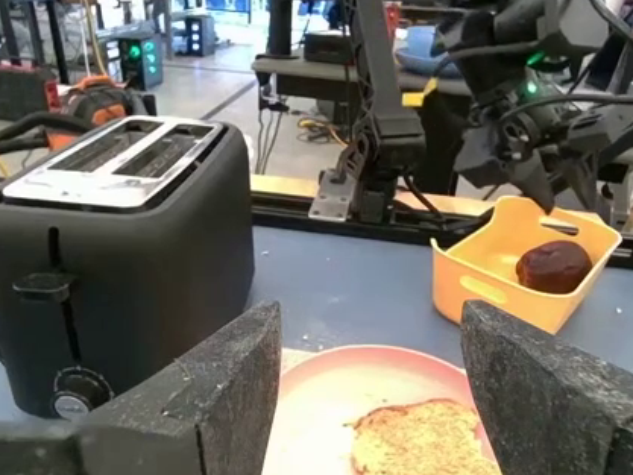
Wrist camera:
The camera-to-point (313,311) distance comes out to 50.6 cm.
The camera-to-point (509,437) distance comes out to 8.3 cm.
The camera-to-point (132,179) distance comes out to 32.8 cm.
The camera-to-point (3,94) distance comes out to 355.1 cm.
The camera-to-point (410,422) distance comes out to 36.2 cm.
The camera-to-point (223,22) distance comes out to 503.5 cm.
